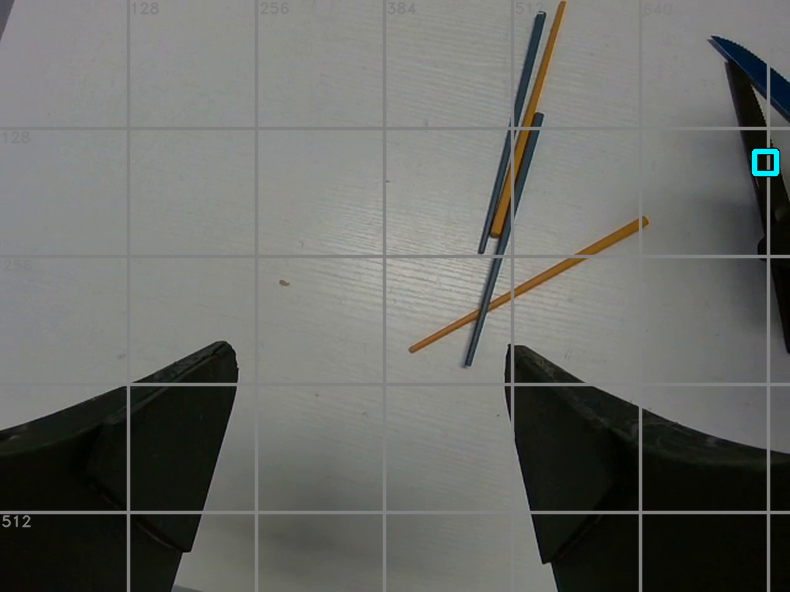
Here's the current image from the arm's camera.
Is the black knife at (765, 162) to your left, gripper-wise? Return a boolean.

False

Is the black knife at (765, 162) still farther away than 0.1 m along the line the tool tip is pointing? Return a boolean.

True

